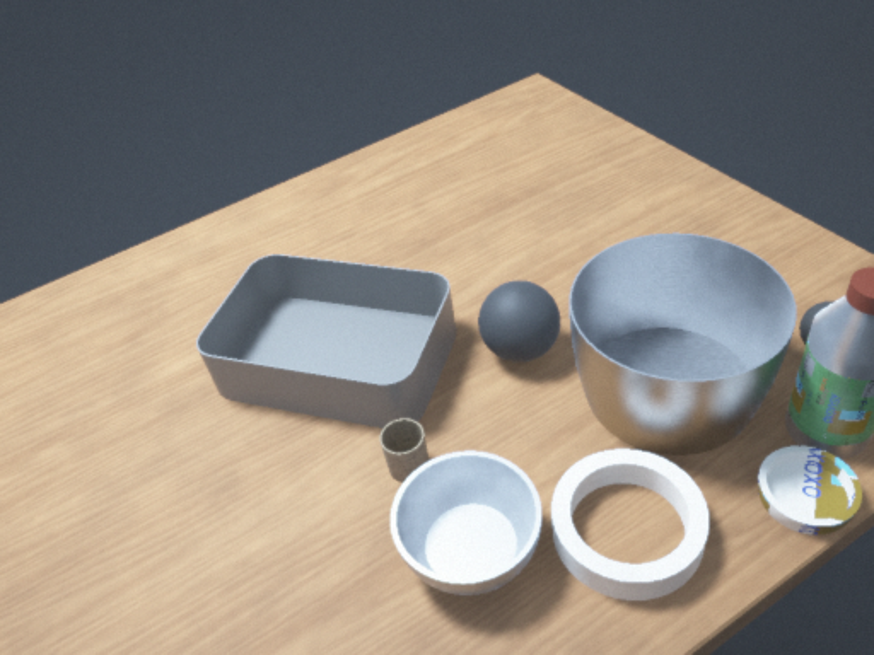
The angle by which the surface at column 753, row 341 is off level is 80°.
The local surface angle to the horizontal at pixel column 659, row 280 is 83°.
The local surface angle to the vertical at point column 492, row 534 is 90°.
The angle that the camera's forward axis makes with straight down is 46°.
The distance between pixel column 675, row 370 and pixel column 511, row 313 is 14cm.
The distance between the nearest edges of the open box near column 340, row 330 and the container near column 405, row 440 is 2cm.
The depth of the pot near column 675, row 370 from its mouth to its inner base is 9cm.
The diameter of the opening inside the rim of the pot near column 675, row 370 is 15cm.
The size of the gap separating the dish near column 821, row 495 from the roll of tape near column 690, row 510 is 4cm.
